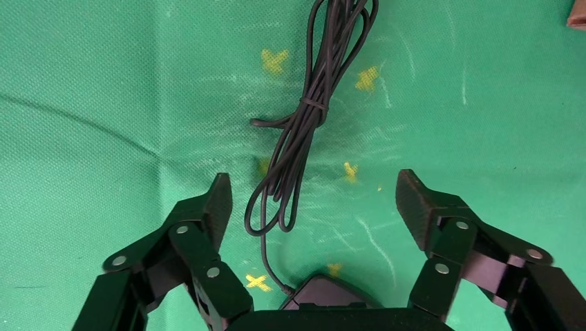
Subtracting the depth of point x=323, y=167 from that of point x=494, y=196 gives 53 mm.
The mouse located at x=325, y=294 sits 211 mm from the camera.
From the viewpoint of this photo, point x=376, y=34 is 162 mm away.
